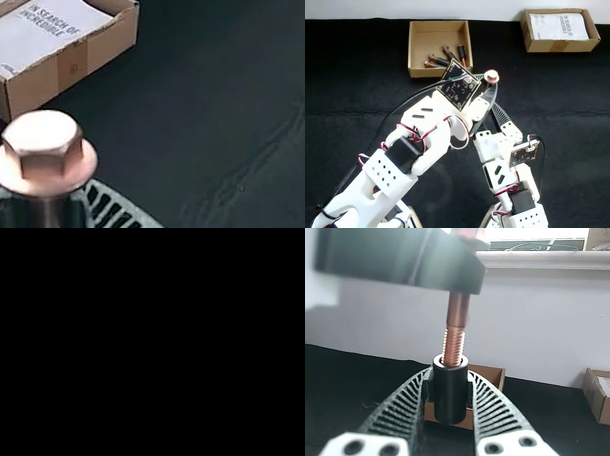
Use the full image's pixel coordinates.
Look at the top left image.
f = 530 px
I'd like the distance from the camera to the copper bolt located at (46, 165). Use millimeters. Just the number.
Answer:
112
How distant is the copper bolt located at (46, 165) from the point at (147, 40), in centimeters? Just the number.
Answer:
49.2
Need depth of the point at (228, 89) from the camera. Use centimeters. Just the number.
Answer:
54.3
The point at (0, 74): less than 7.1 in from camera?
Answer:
No
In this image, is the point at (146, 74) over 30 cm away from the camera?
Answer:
Yes
